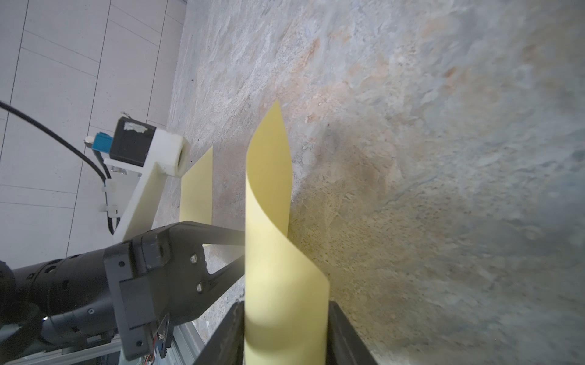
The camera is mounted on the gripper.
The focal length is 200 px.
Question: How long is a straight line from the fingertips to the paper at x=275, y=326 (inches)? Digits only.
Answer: 1.0

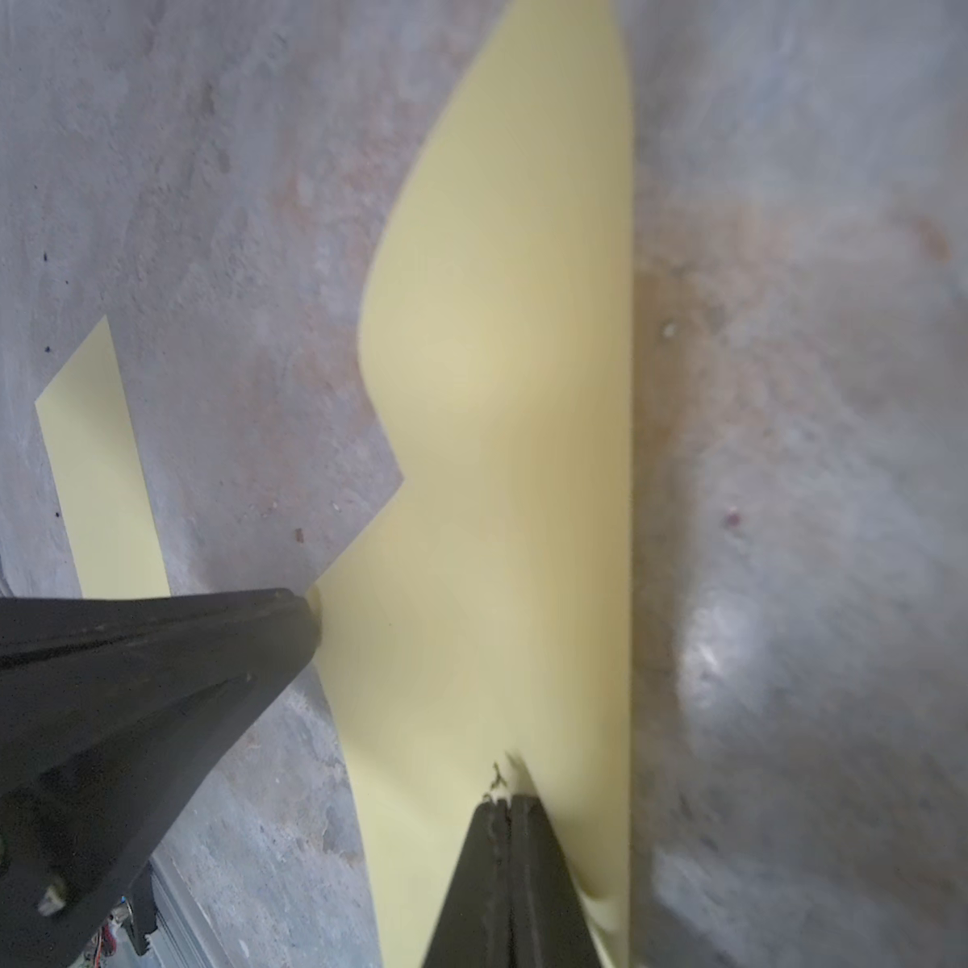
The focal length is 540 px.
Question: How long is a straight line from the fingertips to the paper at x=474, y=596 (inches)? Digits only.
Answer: 1.5

